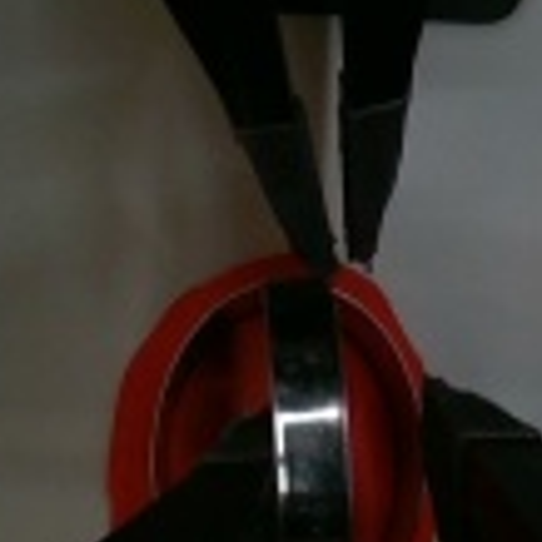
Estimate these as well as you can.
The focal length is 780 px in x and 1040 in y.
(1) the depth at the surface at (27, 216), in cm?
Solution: 20.9 centimetres
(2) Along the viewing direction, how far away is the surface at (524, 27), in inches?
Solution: 8.4 inches
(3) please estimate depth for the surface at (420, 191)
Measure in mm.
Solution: 207 millimetres
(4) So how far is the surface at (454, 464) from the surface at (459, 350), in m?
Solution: 0.081 metres
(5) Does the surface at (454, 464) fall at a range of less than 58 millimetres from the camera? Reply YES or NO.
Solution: NO
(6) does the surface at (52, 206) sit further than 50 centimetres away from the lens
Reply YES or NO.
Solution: NO
